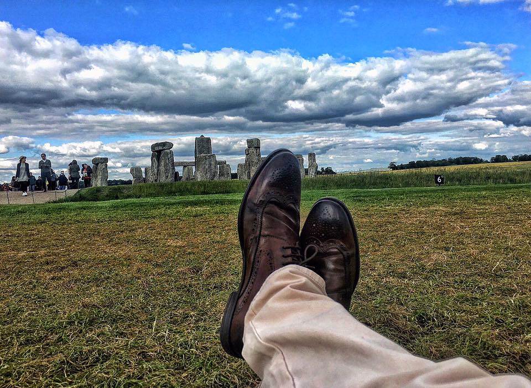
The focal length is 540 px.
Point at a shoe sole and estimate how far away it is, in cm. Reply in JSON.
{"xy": [236, 294], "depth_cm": 72.7}
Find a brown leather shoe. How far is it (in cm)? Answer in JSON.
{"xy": [264, 237], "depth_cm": 75.4}
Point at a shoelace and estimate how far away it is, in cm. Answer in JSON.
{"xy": [299, 255], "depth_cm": 74.4}
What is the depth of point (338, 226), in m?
0.78
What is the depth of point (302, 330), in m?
0.65
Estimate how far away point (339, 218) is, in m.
0.78
